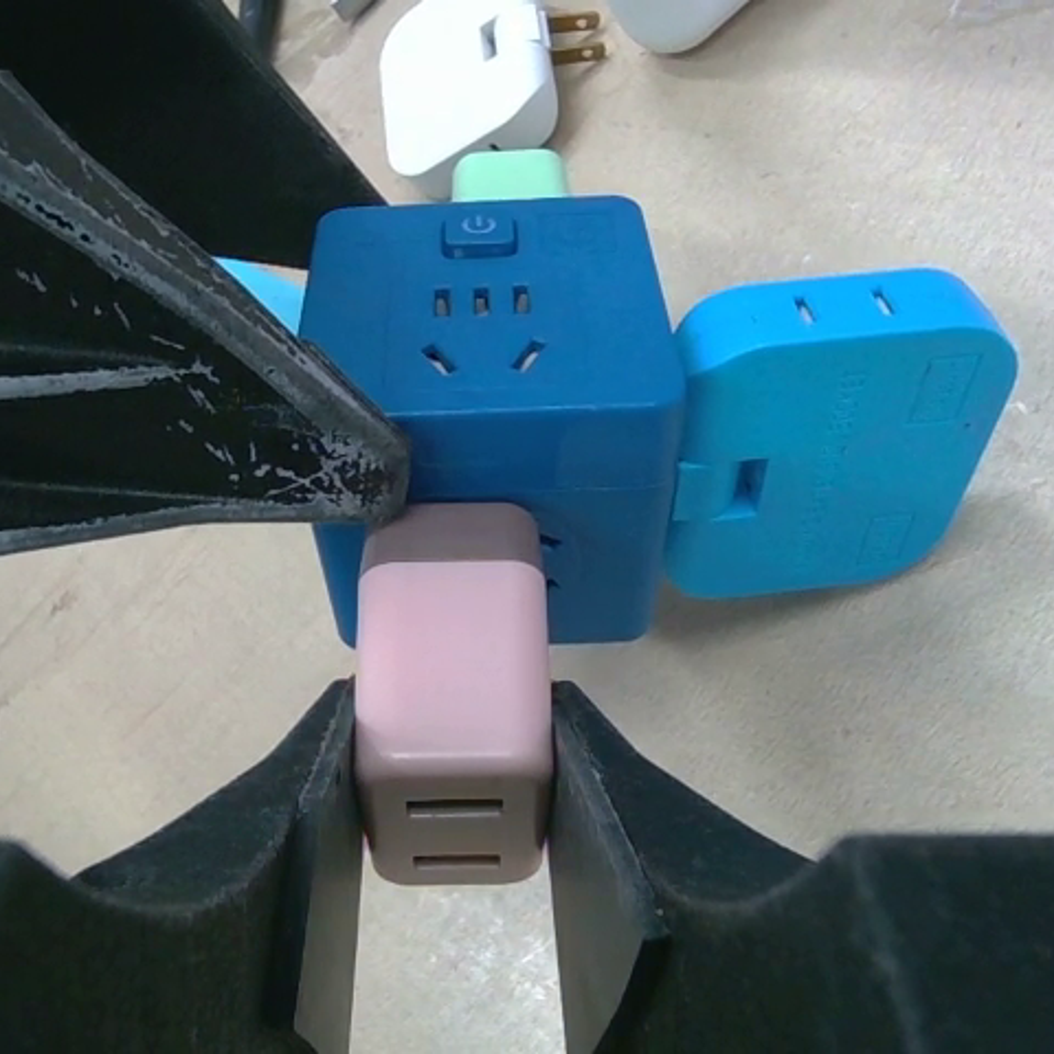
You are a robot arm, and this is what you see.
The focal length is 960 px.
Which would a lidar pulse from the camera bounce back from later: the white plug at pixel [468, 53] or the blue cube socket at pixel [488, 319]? the white plug
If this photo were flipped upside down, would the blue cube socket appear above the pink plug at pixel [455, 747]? no
